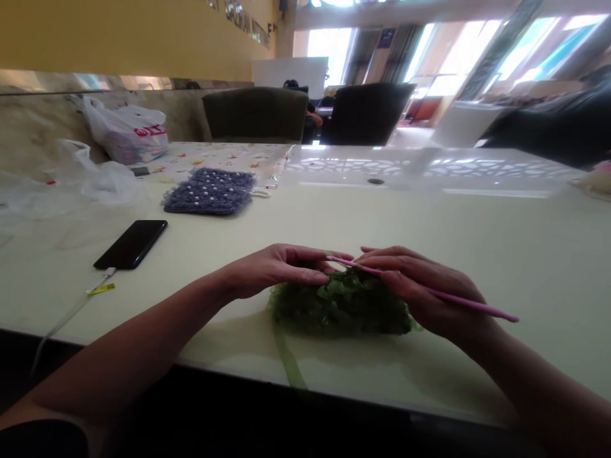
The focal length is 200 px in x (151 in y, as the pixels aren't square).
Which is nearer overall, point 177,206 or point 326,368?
point 326,368

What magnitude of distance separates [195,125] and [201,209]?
1.431 meters

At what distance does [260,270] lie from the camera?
19.7 cm

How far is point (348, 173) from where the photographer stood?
18.175 feet

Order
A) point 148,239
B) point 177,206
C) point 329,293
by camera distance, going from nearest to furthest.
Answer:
point 329,293
point 148,239
point 177,206

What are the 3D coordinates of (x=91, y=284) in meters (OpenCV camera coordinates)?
(-0.352, 0.123, 0.260)

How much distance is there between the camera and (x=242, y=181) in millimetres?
585

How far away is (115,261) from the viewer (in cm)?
30.0

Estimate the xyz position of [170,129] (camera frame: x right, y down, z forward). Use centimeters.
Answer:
(-83.2, -81.4, 109.9)

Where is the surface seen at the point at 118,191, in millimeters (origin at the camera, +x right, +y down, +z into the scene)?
(-442, -118, 393)

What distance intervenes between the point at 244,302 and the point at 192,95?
180.8 cm

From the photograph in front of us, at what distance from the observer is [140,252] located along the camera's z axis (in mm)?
329

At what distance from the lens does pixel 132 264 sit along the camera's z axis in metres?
0.309

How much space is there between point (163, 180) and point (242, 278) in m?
0.674

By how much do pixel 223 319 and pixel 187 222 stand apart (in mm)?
310

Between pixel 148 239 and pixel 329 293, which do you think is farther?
pixel 148 239

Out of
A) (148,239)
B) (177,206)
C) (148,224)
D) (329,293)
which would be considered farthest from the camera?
(177,206)

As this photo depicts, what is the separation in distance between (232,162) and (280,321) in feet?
2.764

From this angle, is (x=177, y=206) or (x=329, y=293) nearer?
(x=329, y=293)

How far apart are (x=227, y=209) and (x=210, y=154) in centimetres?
67.4

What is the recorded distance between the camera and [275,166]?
0.804m

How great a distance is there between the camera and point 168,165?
75.1 cm

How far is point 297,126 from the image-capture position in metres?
1.370
